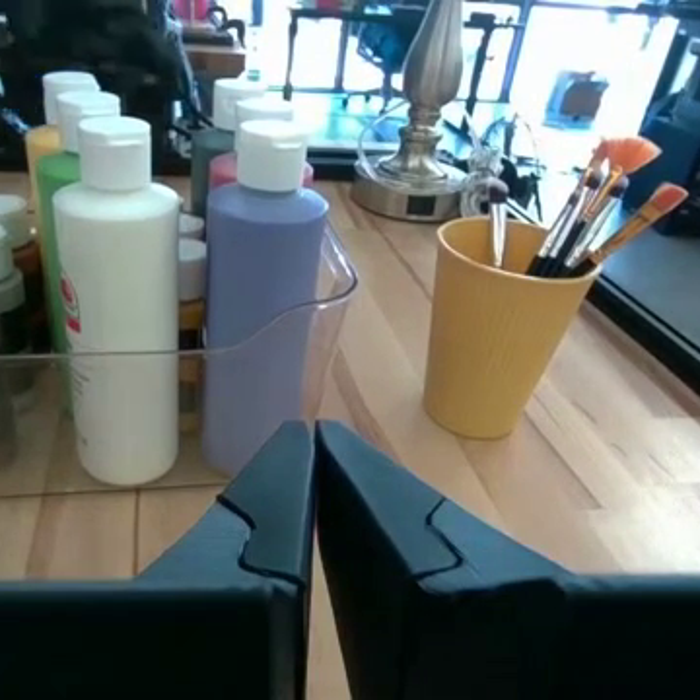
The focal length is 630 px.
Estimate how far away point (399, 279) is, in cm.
53.0
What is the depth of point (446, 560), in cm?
6.1
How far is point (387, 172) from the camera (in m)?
0.661
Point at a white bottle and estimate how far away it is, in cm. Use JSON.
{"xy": [115, 210], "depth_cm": 22.9}
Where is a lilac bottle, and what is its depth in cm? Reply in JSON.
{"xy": [265, 212], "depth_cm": 24.3}
